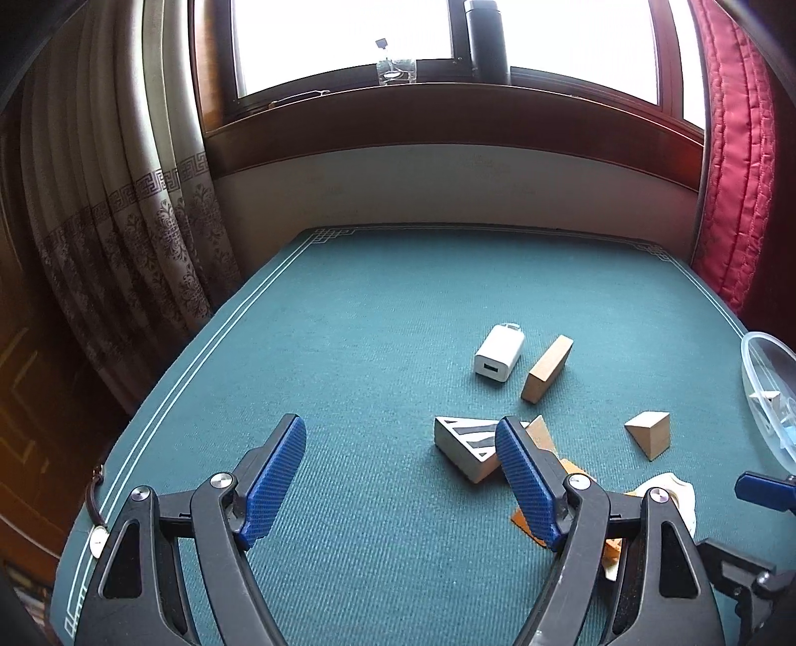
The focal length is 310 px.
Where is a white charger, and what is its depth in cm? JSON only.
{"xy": [498, 353], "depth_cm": 22.8}
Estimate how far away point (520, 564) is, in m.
0.12
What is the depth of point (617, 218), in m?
0.46
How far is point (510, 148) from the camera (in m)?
0.43
